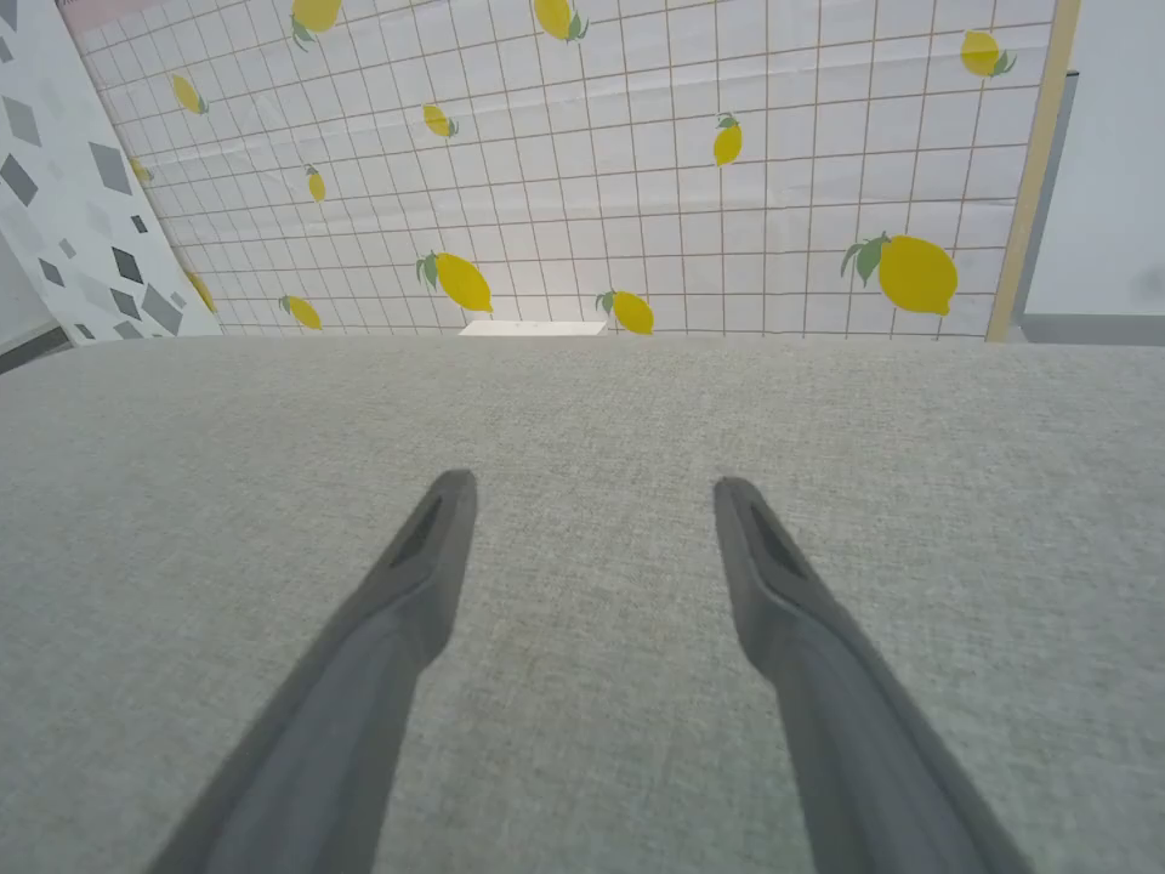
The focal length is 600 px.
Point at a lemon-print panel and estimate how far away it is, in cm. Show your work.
Position in the image: (646, 183)
Endpoints: (566, 40), (566, 319)
Span in the image = 319 - 40 = 279 px
Actual span: about 33.2 cm
Distance = focal length * actual span / span in the image = 600 * 33.2 / 279 = 71.4 cm
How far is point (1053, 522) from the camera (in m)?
0.14
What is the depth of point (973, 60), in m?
0.53
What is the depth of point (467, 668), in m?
0.13
